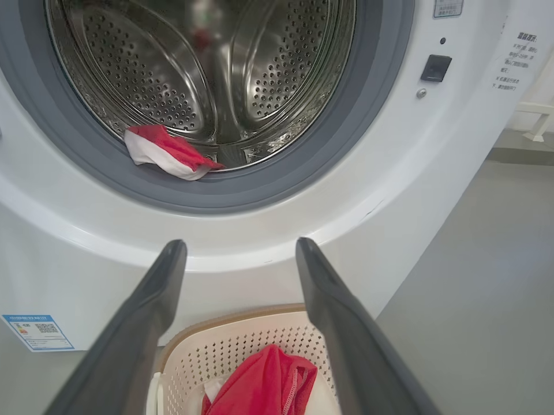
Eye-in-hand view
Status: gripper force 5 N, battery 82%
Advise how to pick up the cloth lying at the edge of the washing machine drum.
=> Pinch a fold and lift gently
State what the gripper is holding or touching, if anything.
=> Nothing
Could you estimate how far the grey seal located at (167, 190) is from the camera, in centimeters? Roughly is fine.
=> In this image, the depth of the grey seal located at (167, 190) is roughly 30 centimetres.
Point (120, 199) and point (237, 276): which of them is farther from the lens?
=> In this photo, of point (120, 199) and point (237, 276), the more distant one is point (237, 276).
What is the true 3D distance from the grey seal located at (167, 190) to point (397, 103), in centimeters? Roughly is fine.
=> The actual distance between the grey seal located at (167, 190) and point (397, 103) is close to 25 centimetres.
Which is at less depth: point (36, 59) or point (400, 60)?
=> Of the two, point (36, 59) and point (400, 60), the one nearest the camera is point (36, 59).
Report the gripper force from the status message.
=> 5 N
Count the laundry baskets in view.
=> There is one laundry basket.
